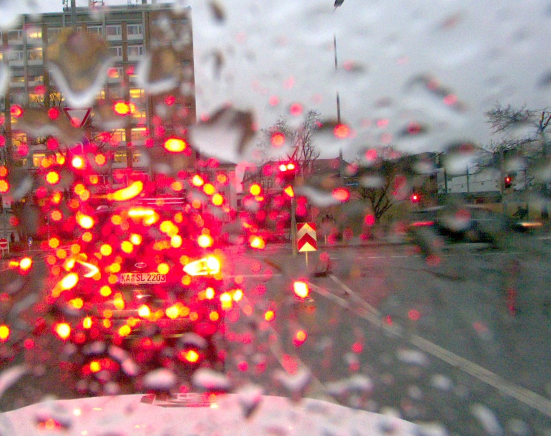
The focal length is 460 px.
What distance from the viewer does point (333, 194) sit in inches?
509

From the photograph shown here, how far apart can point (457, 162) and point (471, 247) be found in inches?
2685

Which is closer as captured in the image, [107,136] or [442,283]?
[442,283]

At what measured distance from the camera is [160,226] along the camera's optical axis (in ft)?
15.4

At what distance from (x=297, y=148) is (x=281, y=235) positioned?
4.17 meters

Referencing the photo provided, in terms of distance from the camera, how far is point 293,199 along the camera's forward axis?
12970mm

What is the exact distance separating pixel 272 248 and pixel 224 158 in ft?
14.3

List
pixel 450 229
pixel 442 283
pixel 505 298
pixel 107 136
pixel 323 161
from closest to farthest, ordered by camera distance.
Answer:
pixel 505 298 → pixel 442 283 → pixel 107 136 → pixel 323 161 → pixel 450 229

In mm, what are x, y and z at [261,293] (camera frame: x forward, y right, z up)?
(12688, -472, -2000)

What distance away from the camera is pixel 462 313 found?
7983 mm

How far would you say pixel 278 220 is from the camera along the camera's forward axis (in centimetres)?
1294

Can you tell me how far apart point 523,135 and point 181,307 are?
179 feet

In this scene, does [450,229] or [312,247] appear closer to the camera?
[312,247]

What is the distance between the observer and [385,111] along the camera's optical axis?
1564cm

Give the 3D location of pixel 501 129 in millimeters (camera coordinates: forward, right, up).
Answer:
(52464, 21582, 8680)

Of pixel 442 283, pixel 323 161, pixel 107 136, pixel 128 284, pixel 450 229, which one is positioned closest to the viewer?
pixel 128 284

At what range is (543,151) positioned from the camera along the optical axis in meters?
50.4

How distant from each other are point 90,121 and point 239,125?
5405 mm

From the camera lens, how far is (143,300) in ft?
15.1

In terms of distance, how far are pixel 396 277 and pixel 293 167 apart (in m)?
3.77

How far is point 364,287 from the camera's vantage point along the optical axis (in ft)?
41.7

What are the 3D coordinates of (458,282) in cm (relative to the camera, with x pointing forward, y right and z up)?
(1107, 374, -137)

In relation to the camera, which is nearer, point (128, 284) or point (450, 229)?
point (128, 284)
